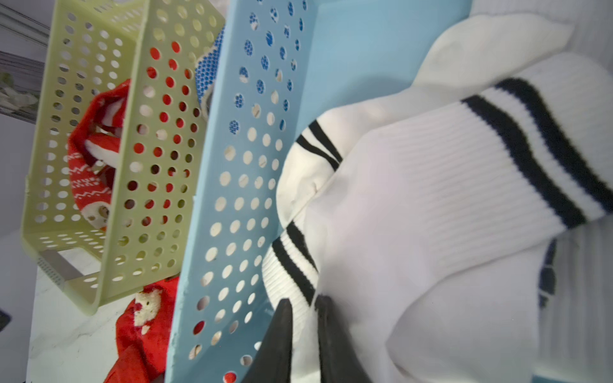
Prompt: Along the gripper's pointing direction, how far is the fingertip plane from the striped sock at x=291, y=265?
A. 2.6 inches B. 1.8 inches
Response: B

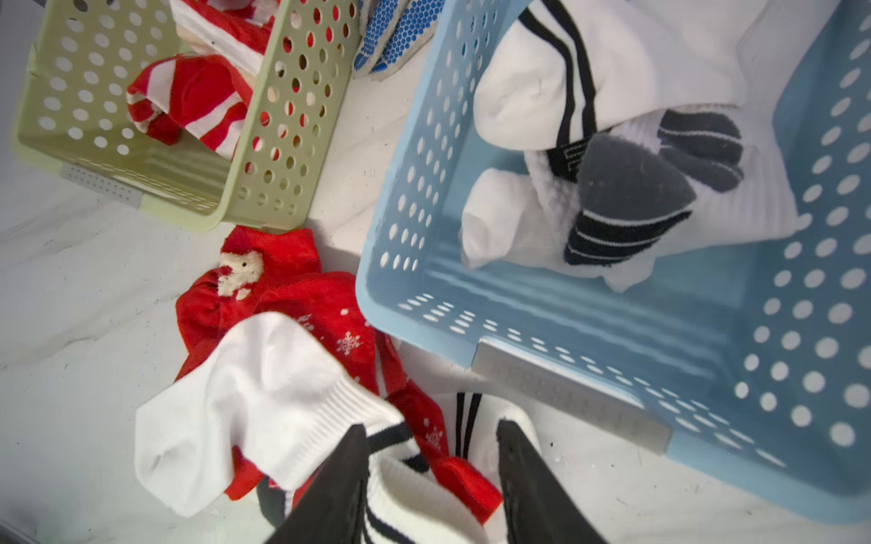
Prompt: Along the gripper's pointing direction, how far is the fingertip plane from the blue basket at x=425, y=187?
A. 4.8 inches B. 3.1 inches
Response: A

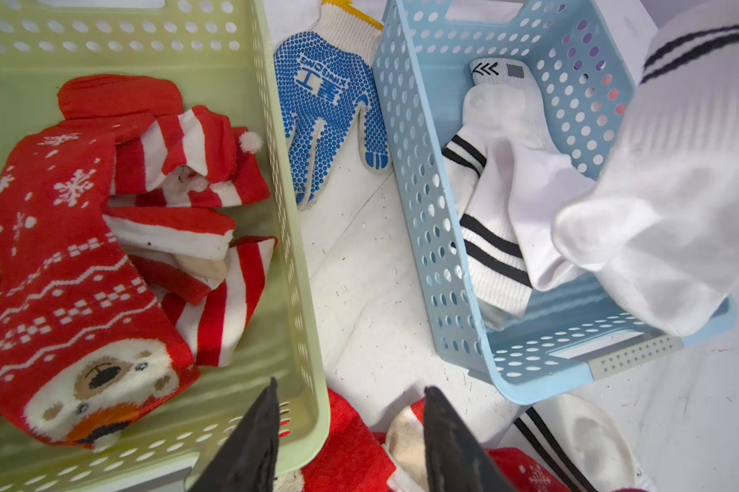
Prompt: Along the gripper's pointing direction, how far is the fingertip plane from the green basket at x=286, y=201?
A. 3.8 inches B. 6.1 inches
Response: A

